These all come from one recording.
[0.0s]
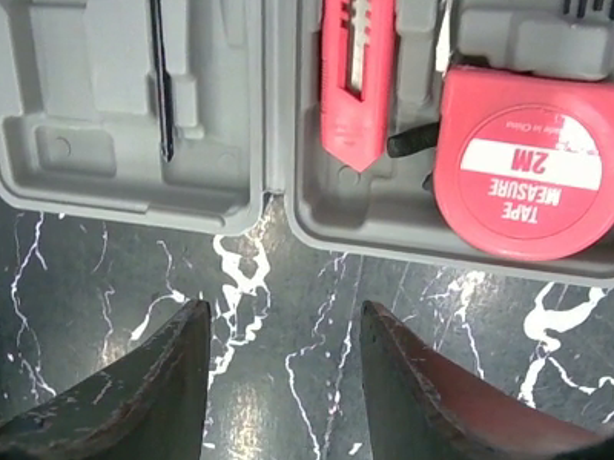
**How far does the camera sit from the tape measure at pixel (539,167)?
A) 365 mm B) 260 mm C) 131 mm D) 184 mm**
D)

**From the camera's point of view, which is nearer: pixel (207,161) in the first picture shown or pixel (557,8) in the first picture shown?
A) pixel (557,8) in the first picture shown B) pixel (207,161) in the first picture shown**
A)

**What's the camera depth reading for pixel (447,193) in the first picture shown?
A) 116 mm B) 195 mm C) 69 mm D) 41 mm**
B)

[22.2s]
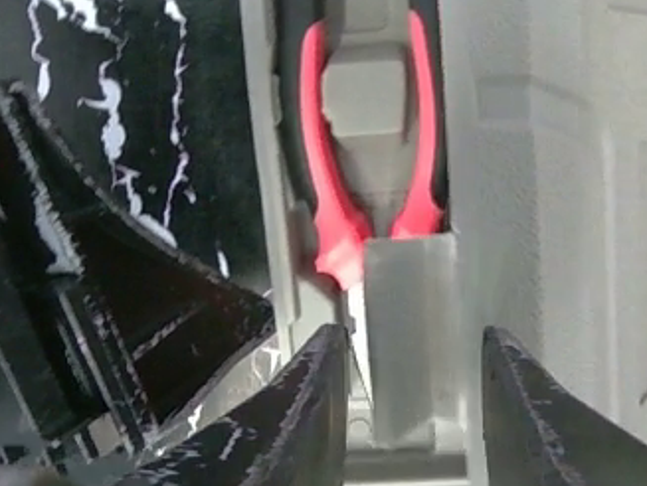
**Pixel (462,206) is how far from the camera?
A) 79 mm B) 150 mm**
B)

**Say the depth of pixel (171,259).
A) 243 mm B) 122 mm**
A)

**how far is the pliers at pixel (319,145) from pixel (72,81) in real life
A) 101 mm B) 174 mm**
A)

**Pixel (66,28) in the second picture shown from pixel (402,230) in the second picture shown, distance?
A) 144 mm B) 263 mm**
A)

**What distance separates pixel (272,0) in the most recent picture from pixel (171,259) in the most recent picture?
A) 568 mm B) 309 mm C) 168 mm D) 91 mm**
D)

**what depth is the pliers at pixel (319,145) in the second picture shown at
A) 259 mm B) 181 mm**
A)

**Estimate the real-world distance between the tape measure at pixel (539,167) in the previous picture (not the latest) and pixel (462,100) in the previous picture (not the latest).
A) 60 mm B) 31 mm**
B)

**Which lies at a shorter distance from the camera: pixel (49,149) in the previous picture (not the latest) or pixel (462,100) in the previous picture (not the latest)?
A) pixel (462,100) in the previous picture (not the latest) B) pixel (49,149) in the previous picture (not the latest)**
A)

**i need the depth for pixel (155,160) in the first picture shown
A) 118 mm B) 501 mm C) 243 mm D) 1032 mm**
C)

